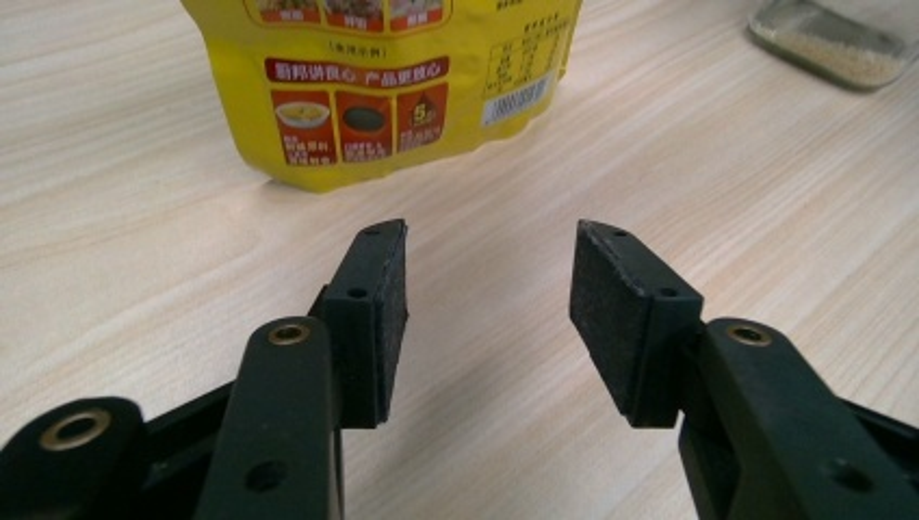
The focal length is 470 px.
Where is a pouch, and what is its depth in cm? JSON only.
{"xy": [378, 87], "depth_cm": 13.5}
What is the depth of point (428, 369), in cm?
13.6
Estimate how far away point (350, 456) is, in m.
0.122
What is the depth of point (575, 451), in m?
0.126
